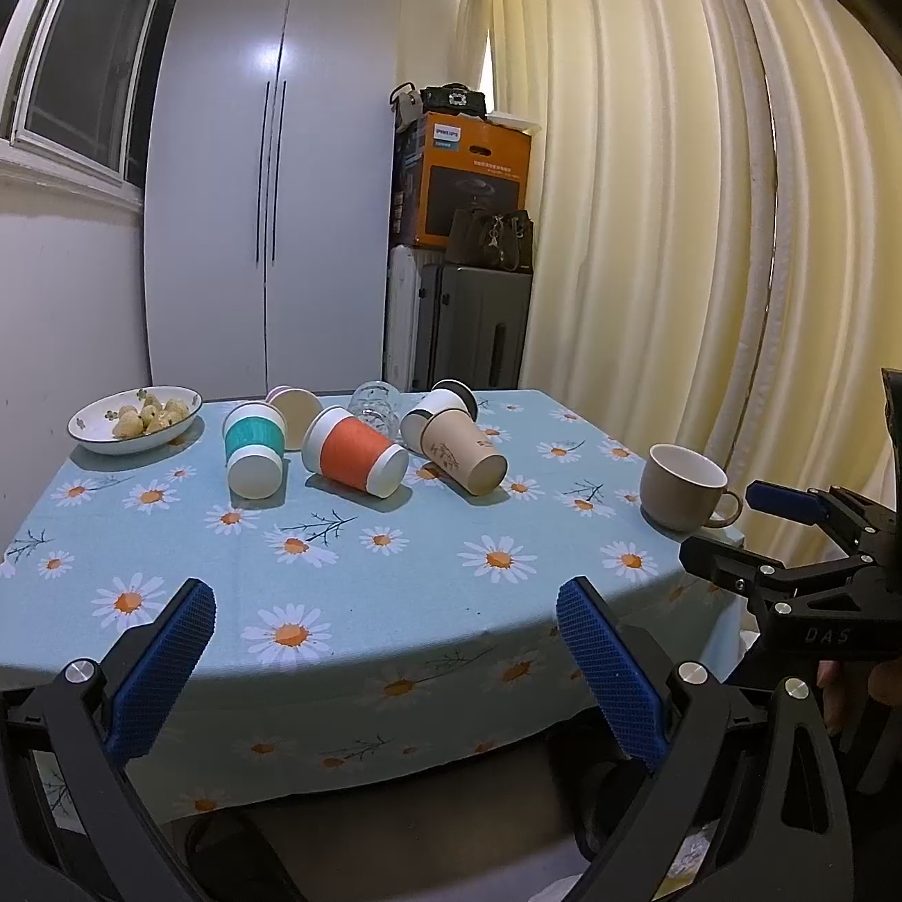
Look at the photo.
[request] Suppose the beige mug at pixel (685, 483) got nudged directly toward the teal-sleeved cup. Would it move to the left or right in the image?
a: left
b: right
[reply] a
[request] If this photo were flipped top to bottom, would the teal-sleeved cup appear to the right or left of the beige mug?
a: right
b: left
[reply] b
